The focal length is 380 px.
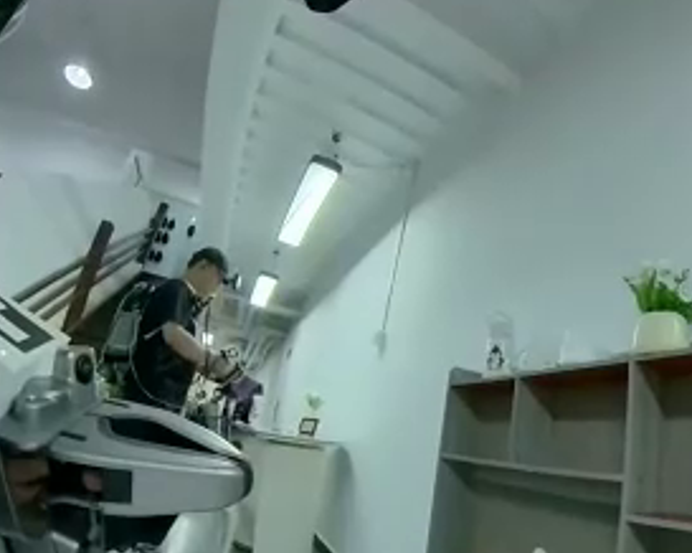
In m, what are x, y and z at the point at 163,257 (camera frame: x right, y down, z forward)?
(-3.276, -0.410, 7.218)

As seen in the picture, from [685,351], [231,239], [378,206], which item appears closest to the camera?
[685,351]

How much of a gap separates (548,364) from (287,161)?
2604mm

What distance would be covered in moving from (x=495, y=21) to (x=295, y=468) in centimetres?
222.1

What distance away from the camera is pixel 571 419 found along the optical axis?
2.383 feet

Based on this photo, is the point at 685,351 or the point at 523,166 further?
the point at 523,166

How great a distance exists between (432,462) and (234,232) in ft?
11.349

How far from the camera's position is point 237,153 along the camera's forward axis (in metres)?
2.837

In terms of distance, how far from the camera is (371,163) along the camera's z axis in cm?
281.4

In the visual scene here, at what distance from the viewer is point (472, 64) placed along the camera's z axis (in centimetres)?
167.8

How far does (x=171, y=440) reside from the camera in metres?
0.237

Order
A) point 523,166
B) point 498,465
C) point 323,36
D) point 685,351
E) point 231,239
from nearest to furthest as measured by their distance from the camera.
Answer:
point 685,351 < point 498,465 < point 523,166 < point 323,36 < point 231,239

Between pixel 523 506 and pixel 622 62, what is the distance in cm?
142.9

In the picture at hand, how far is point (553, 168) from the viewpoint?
1.162m

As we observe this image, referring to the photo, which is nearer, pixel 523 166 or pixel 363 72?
pixel 523 166

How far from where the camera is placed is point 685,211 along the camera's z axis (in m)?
0.630

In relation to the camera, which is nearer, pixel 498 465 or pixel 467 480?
pixel 498 465

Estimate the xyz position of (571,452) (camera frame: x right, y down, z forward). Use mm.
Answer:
(489, 390, 688)

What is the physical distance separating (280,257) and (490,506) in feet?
12.671

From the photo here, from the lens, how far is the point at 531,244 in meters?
1.139

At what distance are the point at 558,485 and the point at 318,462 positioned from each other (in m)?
1.235

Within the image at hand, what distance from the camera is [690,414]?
0.459 m

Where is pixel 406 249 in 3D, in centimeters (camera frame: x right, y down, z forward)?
(33.2, -15.4, 218.2)
